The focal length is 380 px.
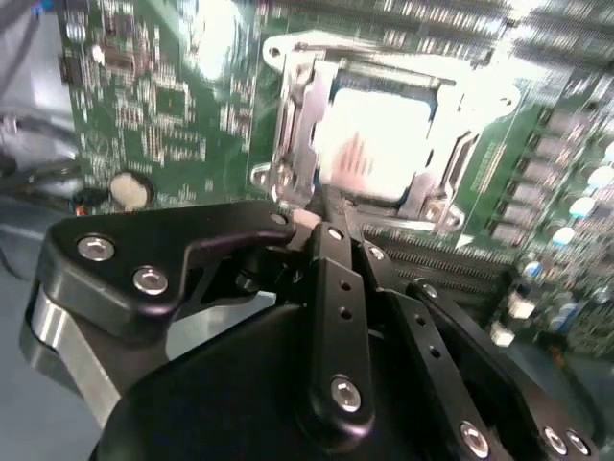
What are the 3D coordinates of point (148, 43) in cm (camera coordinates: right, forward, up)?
(-6.8, 16.3, 8.0)

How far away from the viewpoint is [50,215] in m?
0.236

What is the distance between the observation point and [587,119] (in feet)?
0.491

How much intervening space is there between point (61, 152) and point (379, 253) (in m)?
0.193

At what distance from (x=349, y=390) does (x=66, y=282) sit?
0.170ft

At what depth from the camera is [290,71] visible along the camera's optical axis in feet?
0.506

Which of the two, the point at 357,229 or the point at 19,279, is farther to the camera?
the point at 19,279

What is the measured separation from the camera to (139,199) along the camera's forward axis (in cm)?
19.7

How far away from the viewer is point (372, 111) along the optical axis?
0.507ft

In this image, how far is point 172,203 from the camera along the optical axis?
0.202m

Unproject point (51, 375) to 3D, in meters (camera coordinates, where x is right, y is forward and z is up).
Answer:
(-0.052, 0.077, -0.030)

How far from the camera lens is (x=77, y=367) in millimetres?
67

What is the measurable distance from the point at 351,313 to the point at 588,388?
0.182 m

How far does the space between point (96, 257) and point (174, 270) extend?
0.014m

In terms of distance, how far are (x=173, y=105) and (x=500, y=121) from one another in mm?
143

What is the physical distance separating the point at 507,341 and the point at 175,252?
0.586 ft

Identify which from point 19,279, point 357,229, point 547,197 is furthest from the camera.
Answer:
point 19,279

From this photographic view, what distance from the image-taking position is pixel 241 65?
161 millimetres

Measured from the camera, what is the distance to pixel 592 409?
173 millimetres

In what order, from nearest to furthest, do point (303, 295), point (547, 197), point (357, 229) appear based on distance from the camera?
point (303, 295)
point (357, 229)
point (547, 197)

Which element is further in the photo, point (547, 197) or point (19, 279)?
point (19, 279)

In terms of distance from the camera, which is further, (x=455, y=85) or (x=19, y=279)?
(x=19, y=279)

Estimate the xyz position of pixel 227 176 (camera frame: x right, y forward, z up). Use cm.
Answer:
(-3.9, 18.9, 2.6)
